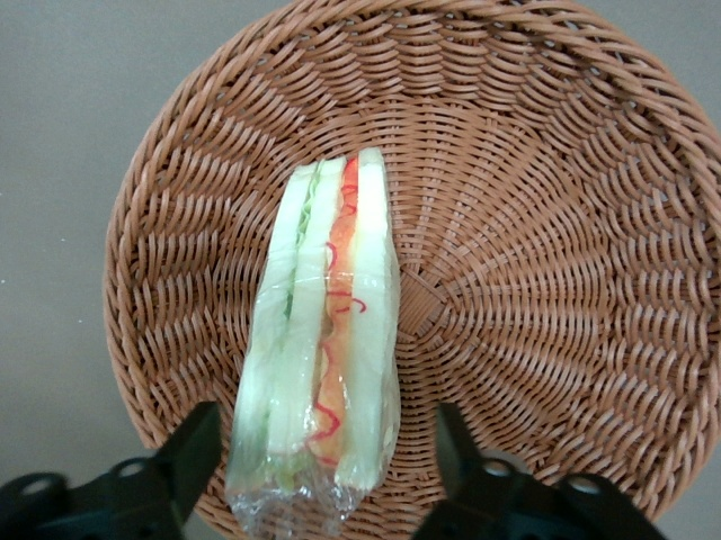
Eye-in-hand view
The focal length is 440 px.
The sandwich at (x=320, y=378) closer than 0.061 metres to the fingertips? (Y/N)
Y.

